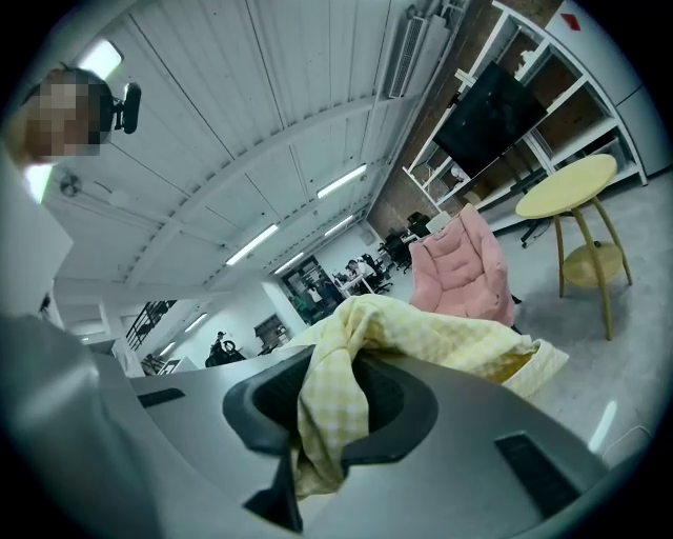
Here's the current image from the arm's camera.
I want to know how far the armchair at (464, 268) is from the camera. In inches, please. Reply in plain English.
Measured from the camera, the armchair at (464, 268) is 38.5 inches away.

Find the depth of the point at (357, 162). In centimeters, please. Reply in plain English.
Measured from the camera, the point at (357, 162) is 332.8 centimeters away.

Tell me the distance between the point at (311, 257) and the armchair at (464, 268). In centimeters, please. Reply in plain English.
The direct distance between the point at (311, 257) and the armchair at (464, 268) works out to 490.8 centimeters.

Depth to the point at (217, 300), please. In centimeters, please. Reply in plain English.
From the lens, the point at (217, 300) is about 442.9 centimeters away.

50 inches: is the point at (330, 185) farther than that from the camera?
Yes

